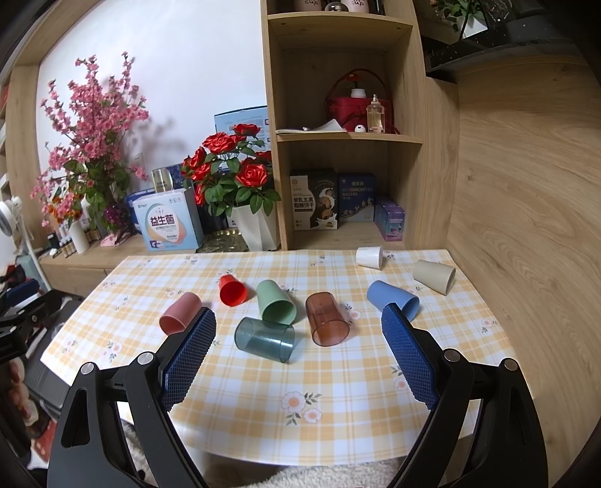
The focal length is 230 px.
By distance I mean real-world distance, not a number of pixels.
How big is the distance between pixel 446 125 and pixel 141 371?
0.769 metres

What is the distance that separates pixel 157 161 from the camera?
38.70 inches

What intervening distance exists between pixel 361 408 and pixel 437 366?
313 millimetres

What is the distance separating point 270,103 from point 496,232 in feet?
2.160

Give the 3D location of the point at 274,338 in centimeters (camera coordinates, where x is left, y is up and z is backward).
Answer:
(3.7, -14.6, -36.5)

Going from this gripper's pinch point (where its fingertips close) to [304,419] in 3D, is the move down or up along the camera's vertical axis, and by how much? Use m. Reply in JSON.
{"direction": "down", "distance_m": 0.223}

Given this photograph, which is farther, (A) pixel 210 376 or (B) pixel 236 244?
(B) pixel 236 244

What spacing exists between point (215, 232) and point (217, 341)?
25.38 inches

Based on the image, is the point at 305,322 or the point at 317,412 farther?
the point at 305,322

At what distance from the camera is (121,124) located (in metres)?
0.779

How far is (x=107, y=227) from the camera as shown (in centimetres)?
100.1

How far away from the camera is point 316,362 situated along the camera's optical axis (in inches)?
15.14

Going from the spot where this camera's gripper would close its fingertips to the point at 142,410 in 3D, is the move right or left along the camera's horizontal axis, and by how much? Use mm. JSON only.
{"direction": "left", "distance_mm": 47}

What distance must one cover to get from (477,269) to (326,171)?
647mm

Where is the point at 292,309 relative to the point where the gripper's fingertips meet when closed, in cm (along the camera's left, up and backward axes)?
(1.1, -8.9, -34.4)

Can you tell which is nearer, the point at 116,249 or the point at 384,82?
the point at 384,82

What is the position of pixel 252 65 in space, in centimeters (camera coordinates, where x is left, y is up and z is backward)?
(19.0, 78.8, -75.2)

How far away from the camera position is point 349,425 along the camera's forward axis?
10.62 inches

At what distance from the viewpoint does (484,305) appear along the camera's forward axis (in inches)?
17.17

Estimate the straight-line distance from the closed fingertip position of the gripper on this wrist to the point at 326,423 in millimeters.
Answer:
275

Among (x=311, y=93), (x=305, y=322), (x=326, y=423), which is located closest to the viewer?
(x=326, y=423)

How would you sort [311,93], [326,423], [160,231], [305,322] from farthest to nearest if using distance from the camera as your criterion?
[160,231]
[311,93]
[305,322]
[326,423]

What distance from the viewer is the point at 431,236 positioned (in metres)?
0.675

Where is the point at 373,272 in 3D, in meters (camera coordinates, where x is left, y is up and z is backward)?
(-0.212, -0.063, -0.616)

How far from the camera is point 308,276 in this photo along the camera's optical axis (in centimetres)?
62.6

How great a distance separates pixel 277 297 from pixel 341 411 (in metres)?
0.243

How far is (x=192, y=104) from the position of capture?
0.841m
